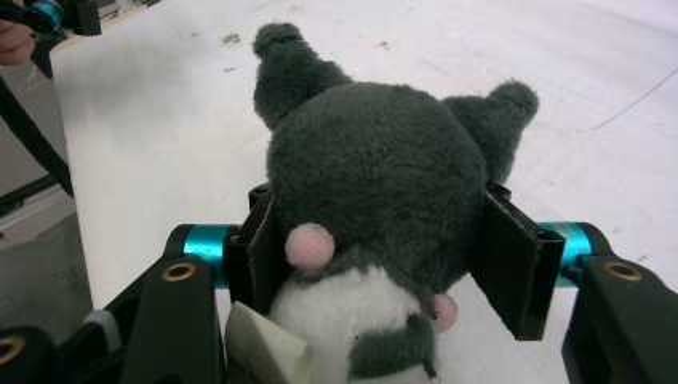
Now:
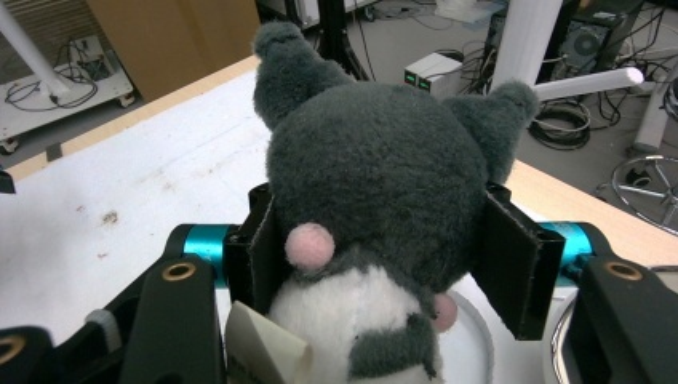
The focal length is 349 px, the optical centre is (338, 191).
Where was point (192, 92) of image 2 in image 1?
out of view
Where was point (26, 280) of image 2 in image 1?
[146, 96]
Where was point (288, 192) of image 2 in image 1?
on the gripper
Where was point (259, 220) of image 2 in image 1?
on the gripper
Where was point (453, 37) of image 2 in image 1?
out of view
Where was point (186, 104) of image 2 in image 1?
out of view
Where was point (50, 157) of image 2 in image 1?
[150, 6]
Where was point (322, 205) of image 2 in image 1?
moved
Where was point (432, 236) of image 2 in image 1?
on the gripper
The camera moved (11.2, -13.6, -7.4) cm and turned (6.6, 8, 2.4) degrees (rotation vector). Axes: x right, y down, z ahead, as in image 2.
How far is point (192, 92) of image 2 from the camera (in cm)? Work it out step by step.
Match in image 1: out of view, so can't triangulate
Estimated depth ~ 61.3 cm
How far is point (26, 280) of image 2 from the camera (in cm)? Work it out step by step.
Match in image 1: (146, 96)
Lens distortion: small
Corrected for the turn = (146, 96) rotated by (-6.6, -8, -2.4) degrees = (79, 141)
Parallax in y = 141 - 280 = -139 px
Pixels from centre = 141 - 191 = -50 px
Depth = (focal length * move down - pixels from centre * move ahead) / parallax = (349 * (-13.6) - (-50) * (-7.4)) / (-139) = (-4746.4 - 370) / (-139) = -5116.4 / (-139) = 36.8 cm
